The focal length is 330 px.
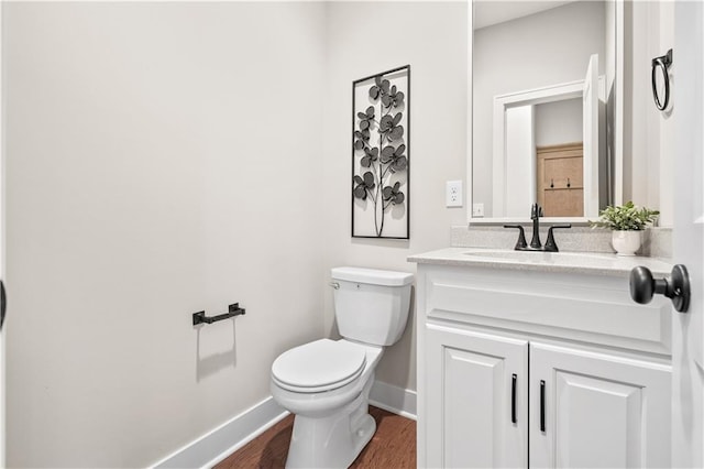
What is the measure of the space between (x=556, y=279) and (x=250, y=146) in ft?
4.34

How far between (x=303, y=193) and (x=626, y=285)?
1.45 metres

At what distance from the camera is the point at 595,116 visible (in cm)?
130

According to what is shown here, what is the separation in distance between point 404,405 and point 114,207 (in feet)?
5.17

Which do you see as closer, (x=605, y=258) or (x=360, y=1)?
(x=605, y=258)

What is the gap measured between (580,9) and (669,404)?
56.1 inches

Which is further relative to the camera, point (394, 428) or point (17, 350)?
point (394, 428)

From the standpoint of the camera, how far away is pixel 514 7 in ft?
4.75

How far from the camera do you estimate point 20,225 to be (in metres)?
0.89

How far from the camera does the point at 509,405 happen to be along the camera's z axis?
37.3 inches

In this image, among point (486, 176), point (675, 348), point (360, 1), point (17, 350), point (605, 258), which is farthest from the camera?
point (360, 1)

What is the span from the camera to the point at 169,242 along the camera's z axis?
1.22 m

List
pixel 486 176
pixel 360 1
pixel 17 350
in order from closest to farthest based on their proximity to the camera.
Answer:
pixel 17 350
pixel 486 176
pixel 360 1

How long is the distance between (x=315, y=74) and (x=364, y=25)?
1.23 feet

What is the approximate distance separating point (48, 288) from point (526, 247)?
1.65 m

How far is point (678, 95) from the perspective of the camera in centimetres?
47

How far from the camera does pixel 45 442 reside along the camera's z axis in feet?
3.07

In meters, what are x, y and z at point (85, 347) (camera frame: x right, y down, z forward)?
(-0.83, 0.35, 1.02)

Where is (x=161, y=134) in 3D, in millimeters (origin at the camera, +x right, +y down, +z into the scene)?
(-699, -364, 1199)

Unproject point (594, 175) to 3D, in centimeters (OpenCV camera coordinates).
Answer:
(96, -23, 130)

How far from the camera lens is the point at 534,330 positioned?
0.92m

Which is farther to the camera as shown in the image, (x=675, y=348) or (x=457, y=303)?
(x=457, y=303)

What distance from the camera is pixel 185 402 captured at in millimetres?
1275
